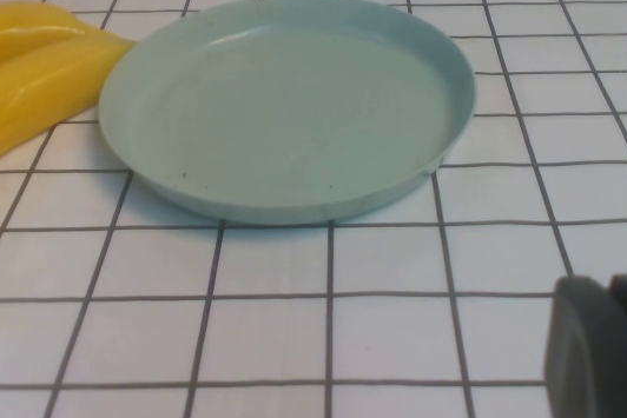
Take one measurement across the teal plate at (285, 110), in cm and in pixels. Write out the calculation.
Actual size ~ 19.0 cm
Edges: (99, 110), (472, 110)
Size in the image = 472 - 99 = 373 px
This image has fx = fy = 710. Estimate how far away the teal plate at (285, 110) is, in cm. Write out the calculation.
Distance = focal length * actual size / size in the image = 710 * 19.0 / 373 = 36.2 cm
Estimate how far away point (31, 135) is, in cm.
37.6
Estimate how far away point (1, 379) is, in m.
0.271
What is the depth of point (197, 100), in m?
0.398
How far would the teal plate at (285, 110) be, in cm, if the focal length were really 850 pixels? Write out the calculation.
Distance = focal length * actual size / size in the image = 850 * 19.0 / 373 = 43.3 cm
